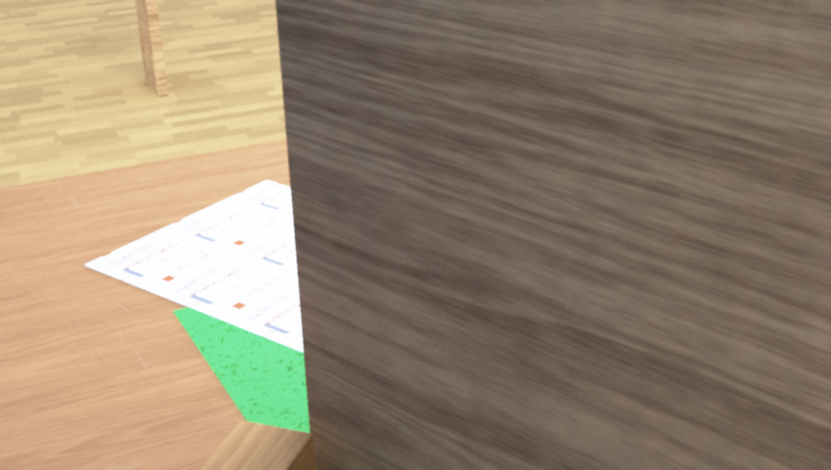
So how far away from us is pixel (x=344, y=128) in this picture (metres)? Roughly is fine.
Answer:
0.58 m
quick q: pixel (x=240, y=213) under 2.1 m from the cam? Yes or no?
Answer:
Yes
what depth is pixel (x=171, y=44) at
Measure in metres. Roughly is fine.
Answer:
4.15 m
